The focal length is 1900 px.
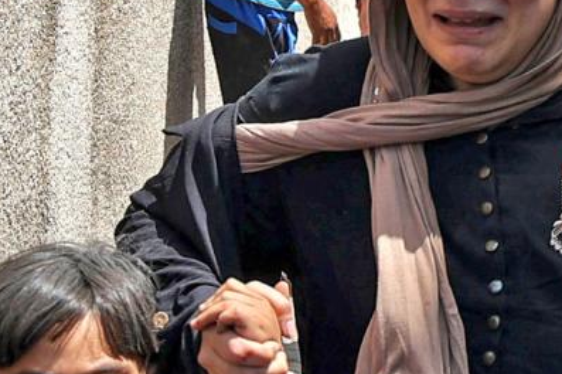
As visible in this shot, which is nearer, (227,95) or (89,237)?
(89,237)

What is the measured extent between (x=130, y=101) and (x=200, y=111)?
4.85 feet

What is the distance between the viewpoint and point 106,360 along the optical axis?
2534 mm

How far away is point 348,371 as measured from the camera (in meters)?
2.65

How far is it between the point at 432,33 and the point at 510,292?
38 cm

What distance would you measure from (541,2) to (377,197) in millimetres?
354

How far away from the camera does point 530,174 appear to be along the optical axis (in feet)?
8.63

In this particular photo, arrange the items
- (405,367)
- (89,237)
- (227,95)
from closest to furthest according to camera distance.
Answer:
(405,367)
(89,237)
(227,95)

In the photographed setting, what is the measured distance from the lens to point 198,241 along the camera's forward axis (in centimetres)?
273

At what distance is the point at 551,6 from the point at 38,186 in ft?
7.87

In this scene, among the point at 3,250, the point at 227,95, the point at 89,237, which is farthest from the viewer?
the point at 227,95

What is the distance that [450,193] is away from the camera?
265 cm

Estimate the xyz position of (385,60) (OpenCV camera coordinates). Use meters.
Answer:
(0.15, -0.18, 2.74)

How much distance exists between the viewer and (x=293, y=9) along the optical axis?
751cm

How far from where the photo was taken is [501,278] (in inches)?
102

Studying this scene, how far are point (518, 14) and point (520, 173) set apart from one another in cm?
22

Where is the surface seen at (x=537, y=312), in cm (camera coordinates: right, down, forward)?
(35, 17, 258)

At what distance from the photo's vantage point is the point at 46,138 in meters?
4.84

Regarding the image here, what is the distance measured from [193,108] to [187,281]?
454 cm

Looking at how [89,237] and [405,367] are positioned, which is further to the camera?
[89,237]

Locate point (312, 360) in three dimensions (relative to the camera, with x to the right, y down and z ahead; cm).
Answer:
(4, 25, 271)

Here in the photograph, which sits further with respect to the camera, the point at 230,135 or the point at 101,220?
the point at 101,220

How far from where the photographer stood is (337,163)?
2703 millimetres
